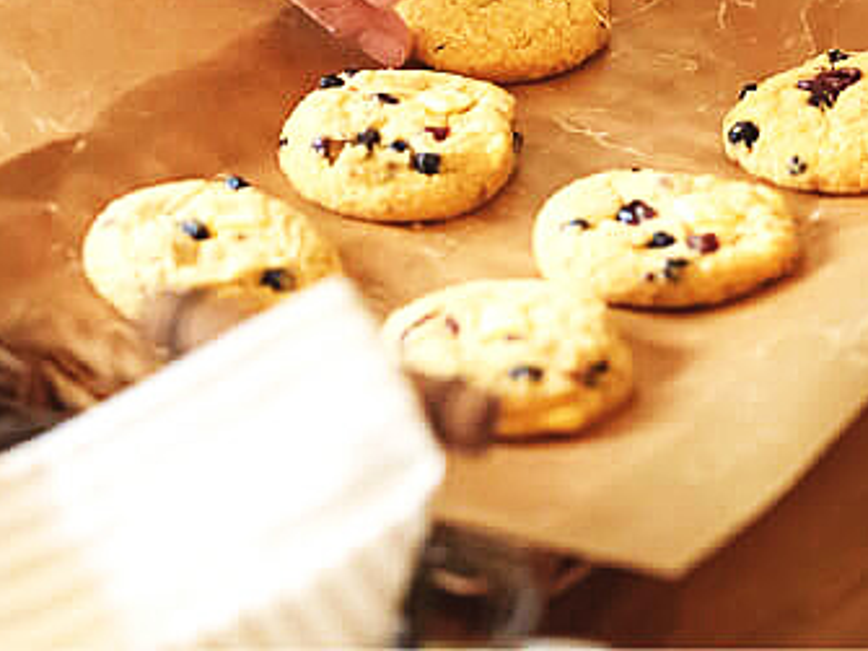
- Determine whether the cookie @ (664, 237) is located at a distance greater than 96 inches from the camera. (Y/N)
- N
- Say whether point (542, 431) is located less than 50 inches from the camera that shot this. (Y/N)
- Y
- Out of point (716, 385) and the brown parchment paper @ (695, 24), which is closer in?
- point (716, 385)
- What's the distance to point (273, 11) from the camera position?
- approximately 43.3 inches
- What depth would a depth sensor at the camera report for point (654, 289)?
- approximately 38.3 inches
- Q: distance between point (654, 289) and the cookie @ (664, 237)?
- approximately 0.7 inches
